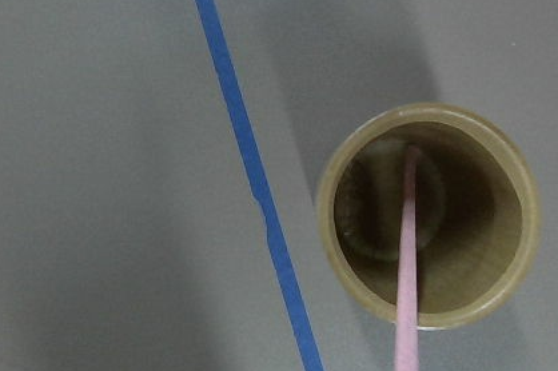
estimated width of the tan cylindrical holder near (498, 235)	8.0 cm.
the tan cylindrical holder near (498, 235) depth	25.4 cm.
